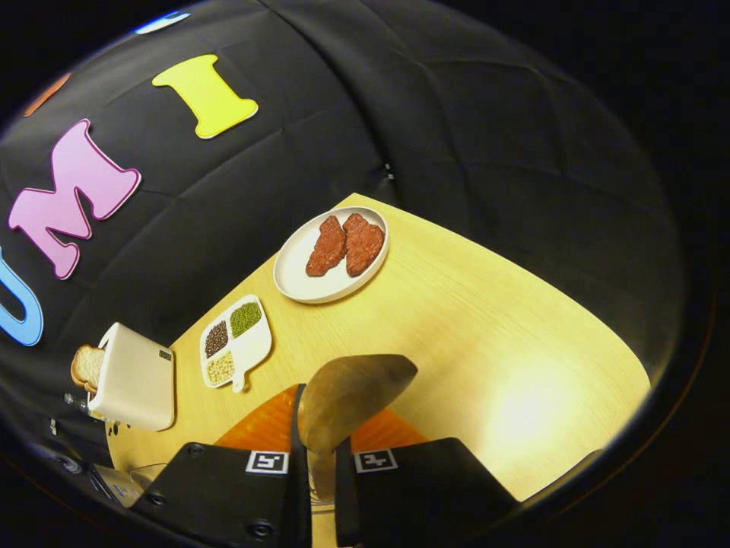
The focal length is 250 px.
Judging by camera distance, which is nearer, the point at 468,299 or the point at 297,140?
the point at 468,299

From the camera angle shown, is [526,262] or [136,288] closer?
[136,288]

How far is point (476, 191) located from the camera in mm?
655

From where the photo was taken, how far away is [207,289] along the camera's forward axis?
20.31 inches

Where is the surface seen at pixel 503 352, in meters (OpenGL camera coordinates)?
(0.141, -0.084, -0.203)

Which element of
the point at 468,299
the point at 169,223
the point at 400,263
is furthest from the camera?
the point at 169,223

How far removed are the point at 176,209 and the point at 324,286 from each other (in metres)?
0.397

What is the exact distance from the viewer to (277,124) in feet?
1.542

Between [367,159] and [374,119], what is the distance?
15.3 cm

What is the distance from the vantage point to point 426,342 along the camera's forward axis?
9.57 inches

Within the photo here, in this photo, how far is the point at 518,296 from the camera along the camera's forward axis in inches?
9.15

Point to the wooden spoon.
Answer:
(353, 391)

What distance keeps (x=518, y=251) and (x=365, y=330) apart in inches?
28.30

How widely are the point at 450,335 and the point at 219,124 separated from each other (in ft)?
2.066

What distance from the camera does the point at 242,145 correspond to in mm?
442

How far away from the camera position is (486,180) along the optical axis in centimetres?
60.8

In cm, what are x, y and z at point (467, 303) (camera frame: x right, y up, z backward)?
(11.5, -3.5, -25.3)

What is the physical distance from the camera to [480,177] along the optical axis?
60.9 cm
